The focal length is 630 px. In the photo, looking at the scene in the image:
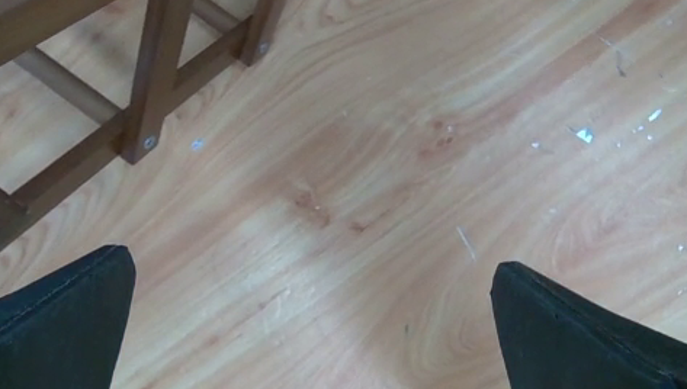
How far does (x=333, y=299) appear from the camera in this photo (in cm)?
38.4

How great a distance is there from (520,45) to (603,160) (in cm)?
8.3

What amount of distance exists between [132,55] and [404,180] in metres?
0.19

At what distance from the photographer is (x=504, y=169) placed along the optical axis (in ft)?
1.24

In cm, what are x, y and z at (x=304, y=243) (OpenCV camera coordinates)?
(-2.5, 3.0, 38.4)

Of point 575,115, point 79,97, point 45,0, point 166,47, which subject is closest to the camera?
point 45,0

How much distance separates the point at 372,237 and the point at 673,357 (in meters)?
0.29

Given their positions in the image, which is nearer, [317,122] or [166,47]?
[166,47]

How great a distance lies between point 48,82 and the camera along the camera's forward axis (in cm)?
29.7

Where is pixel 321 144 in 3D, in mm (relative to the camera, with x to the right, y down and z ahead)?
(-14, -30, 382)

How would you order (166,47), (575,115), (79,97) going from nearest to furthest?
(166,47) → (79,97) → (575,115)

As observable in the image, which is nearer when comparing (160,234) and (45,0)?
(45,0)

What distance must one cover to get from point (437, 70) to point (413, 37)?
25 mm

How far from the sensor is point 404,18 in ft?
1.24

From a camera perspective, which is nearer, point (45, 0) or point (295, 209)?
point (45, 0)

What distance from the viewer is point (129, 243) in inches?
15.32

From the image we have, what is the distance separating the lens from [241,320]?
15.23 inches

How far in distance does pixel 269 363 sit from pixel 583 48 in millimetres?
267

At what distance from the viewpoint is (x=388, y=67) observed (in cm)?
38.0

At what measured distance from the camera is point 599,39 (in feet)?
1.23

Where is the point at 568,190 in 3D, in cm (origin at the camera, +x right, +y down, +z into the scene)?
(13.2, -0.2, 37.6)

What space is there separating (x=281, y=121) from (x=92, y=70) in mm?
125

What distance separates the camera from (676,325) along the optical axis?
0.37 metres
